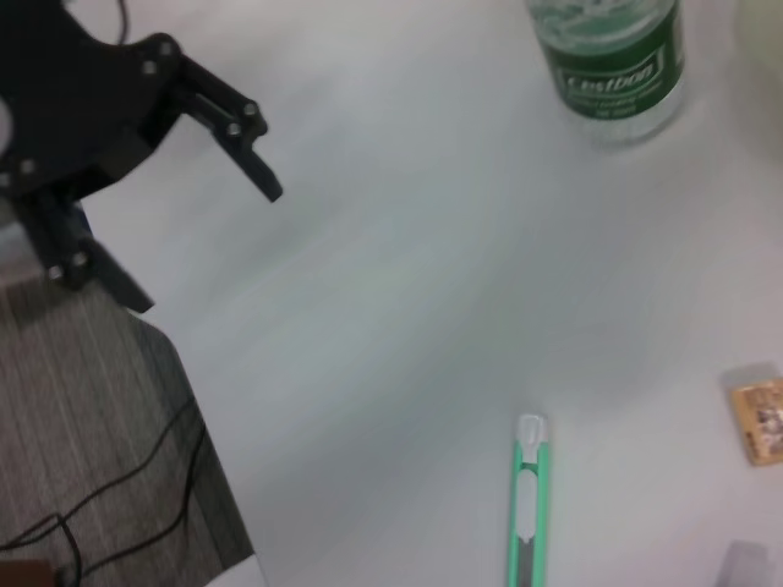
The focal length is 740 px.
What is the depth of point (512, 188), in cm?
37.6
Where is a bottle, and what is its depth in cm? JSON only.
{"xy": [613, 51], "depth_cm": 28.6}
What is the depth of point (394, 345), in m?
0.376
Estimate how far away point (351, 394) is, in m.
0.377
